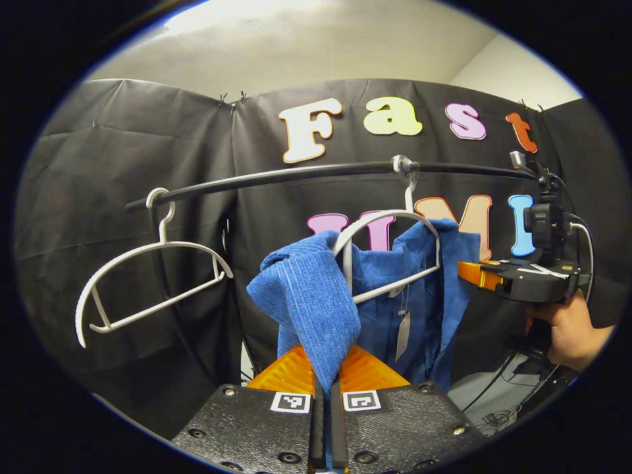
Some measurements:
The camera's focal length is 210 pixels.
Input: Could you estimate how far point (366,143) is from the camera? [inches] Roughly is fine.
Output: 27 in
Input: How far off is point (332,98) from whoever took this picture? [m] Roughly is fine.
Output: 0.73 m
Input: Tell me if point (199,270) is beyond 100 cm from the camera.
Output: No
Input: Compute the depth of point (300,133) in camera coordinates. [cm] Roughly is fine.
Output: 76 cm
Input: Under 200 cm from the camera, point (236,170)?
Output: Yes
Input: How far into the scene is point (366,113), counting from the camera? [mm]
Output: 693 mm
